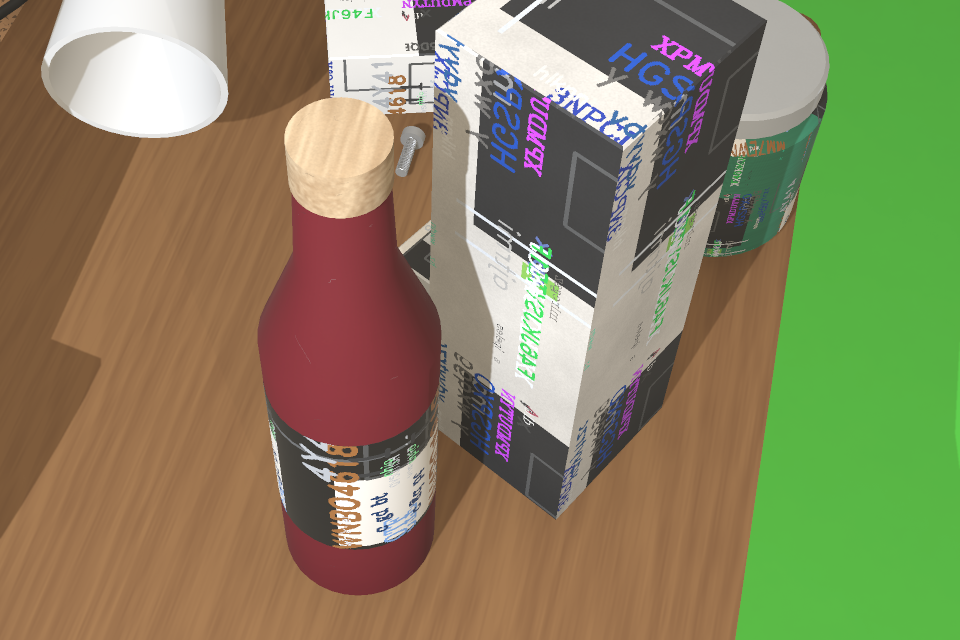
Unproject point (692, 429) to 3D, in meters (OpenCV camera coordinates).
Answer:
(0.091, 0.047, 0.617)

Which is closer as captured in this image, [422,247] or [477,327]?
[477,327]

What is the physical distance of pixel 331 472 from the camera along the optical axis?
48.7 centimetres

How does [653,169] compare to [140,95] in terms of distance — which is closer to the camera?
[653,169]

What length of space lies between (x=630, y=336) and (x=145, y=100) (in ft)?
0.837

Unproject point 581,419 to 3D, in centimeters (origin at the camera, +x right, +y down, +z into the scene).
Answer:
(3.8, 3.7, 53.2)

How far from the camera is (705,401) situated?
2.052 ft

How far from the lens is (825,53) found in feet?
2.029

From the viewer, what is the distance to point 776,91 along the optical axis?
60.4 centimetres

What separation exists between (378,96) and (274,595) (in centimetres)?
26.0

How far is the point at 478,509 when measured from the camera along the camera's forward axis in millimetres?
590

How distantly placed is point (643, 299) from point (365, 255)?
0.128 meters

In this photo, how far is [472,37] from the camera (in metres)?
0.430

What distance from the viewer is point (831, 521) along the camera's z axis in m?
1.408

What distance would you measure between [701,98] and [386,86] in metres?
0.292

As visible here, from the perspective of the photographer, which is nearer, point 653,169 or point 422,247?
point 653,169

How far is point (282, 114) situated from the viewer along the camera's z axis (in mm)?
713
